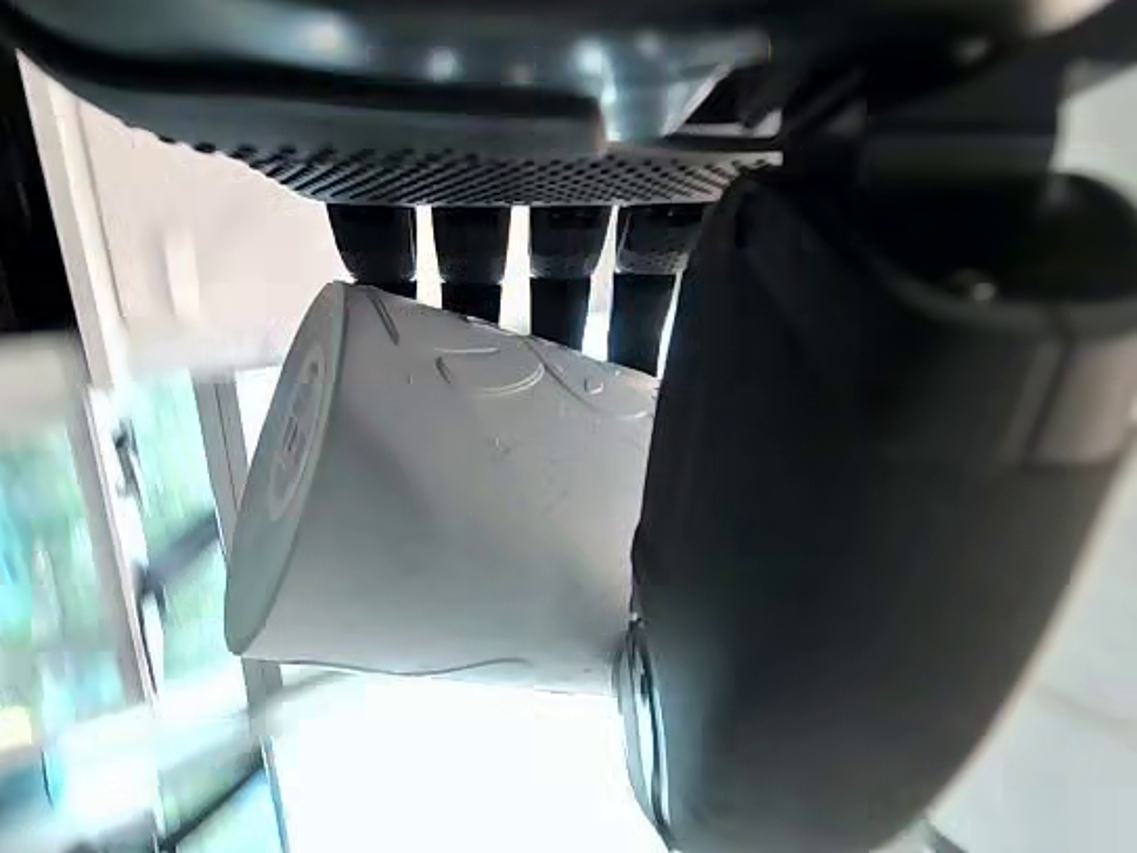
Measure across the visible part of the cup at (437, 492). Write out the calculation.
Real span ≈ 5.5 cm
Opposite edges: (416, 676), (459, 318)
Span in the image = √((459 − 416)² + (676 − 318)²) = 361 px
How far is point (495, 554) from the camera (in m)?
0.088
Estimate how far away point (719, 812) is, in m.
0.066
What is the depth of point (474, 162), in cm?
6.4
